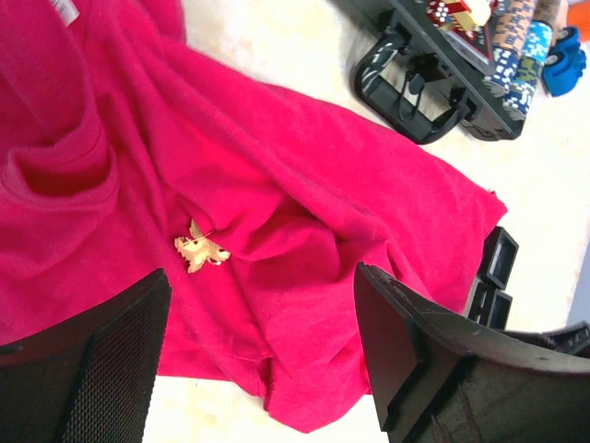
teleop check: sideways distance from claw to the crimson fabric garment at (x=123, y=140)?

left: 8.0 centimetres

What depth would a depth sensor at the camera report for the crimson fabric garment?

roughly 22.2 centimetres

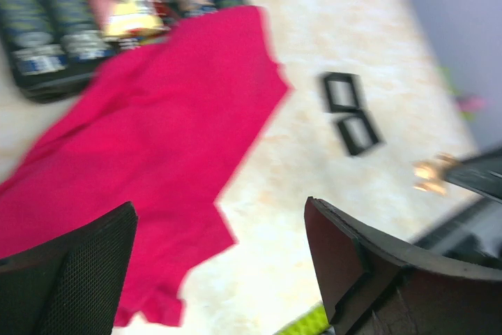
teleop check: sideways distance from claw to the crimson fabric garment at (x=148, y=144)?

left: 9.3 centimetres

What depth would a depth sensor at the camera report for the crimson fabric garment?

roughly 36.7 centimetres

